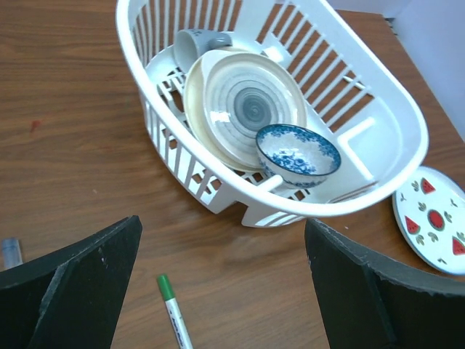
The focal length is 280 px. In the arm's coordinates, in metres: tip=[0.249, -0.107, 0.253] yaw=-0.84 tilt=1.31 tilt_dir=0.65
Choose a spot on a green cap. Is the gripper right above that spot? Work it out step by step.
Green cap: pixel (163, 283)
Going straight down, the gripper lands at: (175, 278)
Gap right in the picture ~ -0.014 m
Gap up in the picture ~ -0.006 m
Picture right, in the arm's axes = (cos(yaw), sin(yaw)) = (cos(-0.84), sin(-0.84)) = (0.667, -0.745)
Picture up, in the arm's axes = (-sin(yaw), cos(yaw)) = (0.745, 0.667)
Move = gap right * picture right + gap up * picture up = -0.014 * (0.667, -0.745) + (-0.006) * (0.745, 0.667) = (-0.014, 0.006) m
New position = tip + move = (0.249, -0.107) + (-0.014, 0.006) = (0.235, -0.101) m
Distance to move = sqrt((-0.014)**2 + 0.006**2) = 0.015 m
Lined up (within 0.02 m)? 0.015 < 0.02, so yes
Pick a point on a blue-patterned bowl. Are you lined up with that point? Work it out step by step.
Blue-patterned bowl: pixel (294, 153)
Going straight down, the gripper lands at: (175, 278)
Gap right in the picture ~ 0.160 m
Gap up in the picture ~ 0.182 m
Picture right, in the arm's axes = (cos(yaw), sin(yaw)) = (cos(-0.84), sin(-0.84)) = (0.667, -0.745)
Picture up, in the arm's axes = (-sin(yaw), cos(yaw)) = (0.745, 0.667)
Move = gap right * picture right + gap up * picture up = 0.160 * (0.667, -0.745) + 0.182 * (0.745, 0.667) = (0.242, 0.002) m
New position = tip + move = (0.249, -0.107) + (0.242, 0.002) = (0.491, -0.105) m
Distance to move = sqrt(0.242**2 + 0.002**2) = 0.242 m
Lined up (within 0.02 m)? 0.242 >= 0.02, so no
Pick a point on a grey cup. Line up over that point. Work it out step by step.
Grey cup: pixel (192, 43)
Going straight down, the gripper lands at: (175, 278)
Gap right in the picture ~ -0.010 m (measured in the arm's xy plane; from this camera angle, the point appears right of the landing spot)
Gap up in the picture ~ 0.338 m
Picture right, in the arm's axes = (cos(yaw), sin(yaw)) = (cos(-0.84), sin(-0.84)) = (0.667, -0.745)
Picture up, in the arm's axes = (-sin(yaw), cos(yaw)) = (0.745, 0.667)
Move = gap right * picture right + gap up * picture up = -0.010 * (0.667, -0.745) + 0.338 * (0.745, 0.667) = (0.245, 0.233) m
New position = tip + move = (0.249, -0.107) + (0.245, 0.233) = (0.494, 0.126) m
Distance to move = sqrt(0.245**2 + 0.233**2) = 0.338 m
Already lined up (within 0.02 m)? 0.338 >= 0.02, so no
